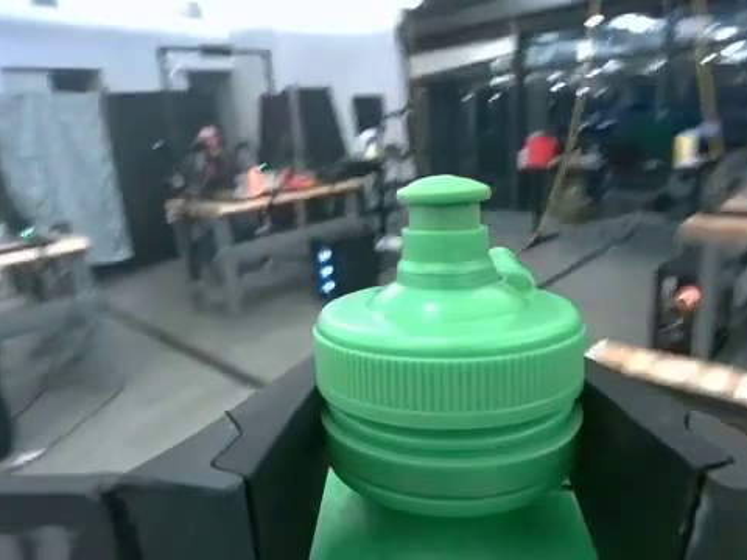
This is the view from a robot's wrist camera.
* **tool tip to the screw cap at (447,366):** 3.8 cm
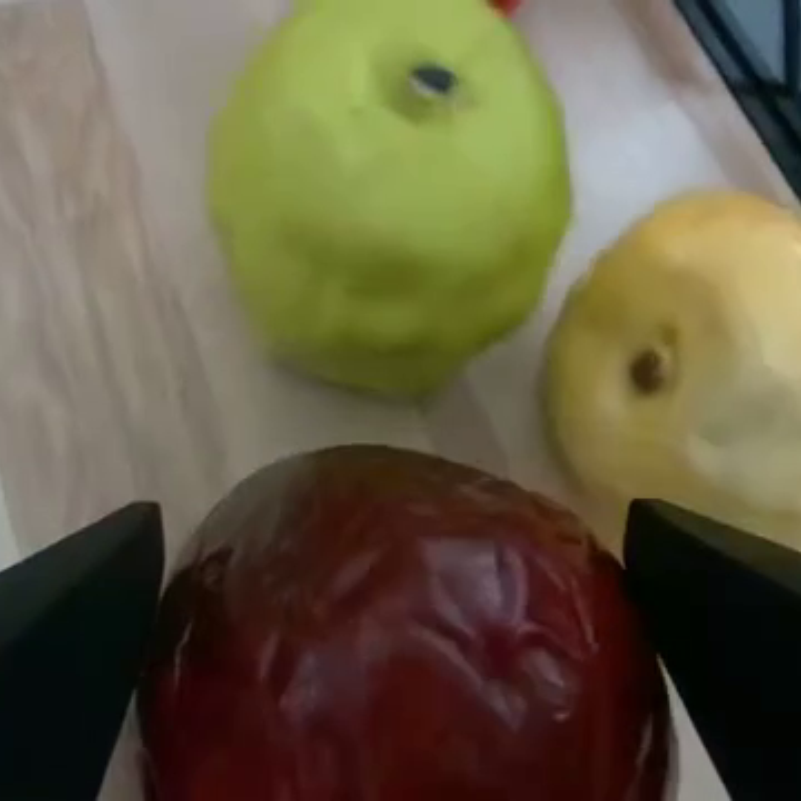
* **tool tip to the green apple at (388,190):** 5.5 cm
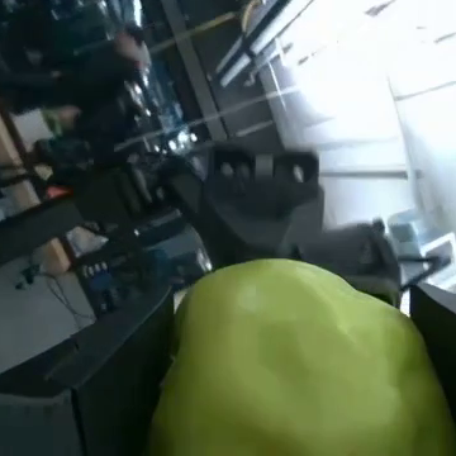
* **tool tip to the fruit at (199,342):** 3.5 cm
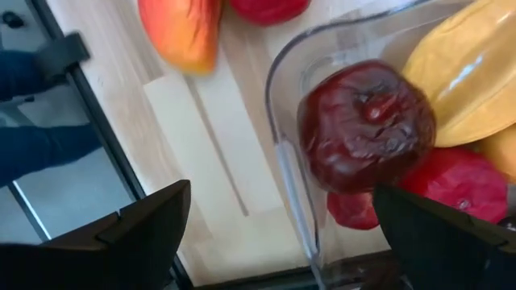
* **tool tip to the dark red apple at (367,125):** 5.6 cm
